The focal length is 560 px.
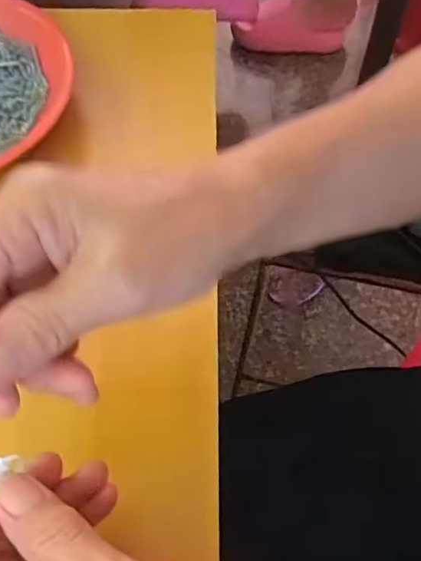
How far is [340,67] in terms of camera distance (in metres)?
1.33

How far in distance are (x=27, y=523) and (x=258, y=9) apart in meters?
1.25

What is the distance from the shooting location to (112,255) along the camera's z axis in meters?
0.20

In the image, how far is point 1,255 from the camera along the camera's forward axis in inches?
8.09

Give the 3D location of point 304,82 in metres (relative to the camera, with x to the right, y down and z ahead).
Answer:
(0.200, -0.395, 1.309)

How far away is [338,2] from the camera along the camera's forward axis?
129.4 cm

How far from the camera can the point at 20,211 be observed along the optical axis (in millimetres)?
206

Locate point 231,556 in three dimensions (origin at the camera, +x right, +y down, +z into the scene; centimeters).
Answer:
(1.7, 21.3, 39.6)

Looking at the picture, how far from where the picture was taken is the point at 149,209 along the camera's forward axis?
220 mm

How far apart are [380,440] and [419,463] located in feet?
0.10

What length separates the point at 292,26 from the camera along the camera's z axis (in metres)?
1.31

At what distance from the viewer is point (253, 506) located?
40.4cm

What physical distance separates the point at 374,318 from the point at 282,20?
691 millimetres

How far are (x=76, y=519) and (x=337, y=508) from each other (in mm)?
267

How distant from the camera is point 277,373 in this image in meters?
0.88

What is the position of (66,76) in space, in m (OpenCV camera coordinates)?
(-0.094, -0.125, 0.403)

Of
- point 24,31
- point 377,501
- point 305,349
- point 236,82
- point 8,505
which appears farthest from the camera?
point 236,82

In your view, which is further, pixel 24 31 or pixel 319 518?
pixel 24 31

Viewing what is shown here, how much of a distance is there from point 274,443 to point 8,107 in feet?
0.97

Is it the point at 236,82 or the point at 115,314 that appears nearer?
the point at 115,314

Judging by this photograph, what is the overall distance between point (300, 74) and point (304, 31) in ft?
0.31

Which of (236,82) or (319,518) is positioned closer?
(319,518)

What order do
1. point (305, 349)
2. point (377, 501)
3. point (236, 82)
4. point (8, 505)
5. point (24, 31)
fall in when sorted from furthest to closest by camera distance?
point (236, 82) → point (305, 349) → point (24, 31) → point (377, 501) → point (8, 505)
